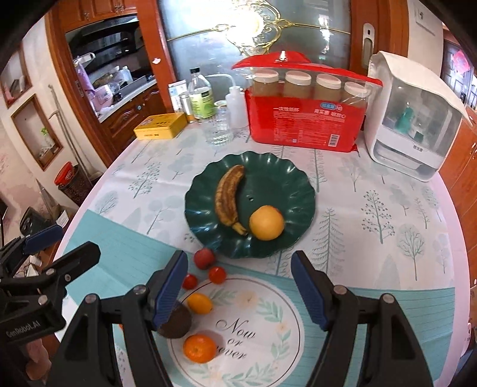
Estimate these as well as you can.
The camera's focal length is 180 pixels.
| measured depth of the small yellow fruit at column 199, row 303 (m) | 0.22 |
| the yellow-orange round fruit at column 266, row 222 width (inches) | 2 |
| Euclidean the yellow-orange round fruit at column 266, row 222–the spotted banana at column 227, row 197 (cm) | 9 |
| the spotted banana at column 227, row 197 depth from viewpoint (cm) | 31 |
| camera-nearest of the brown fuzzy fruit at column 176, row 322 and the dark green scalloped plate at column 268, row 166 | brown fuzzy fruit |
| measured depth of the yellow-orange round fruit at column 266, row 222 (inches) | 10 |
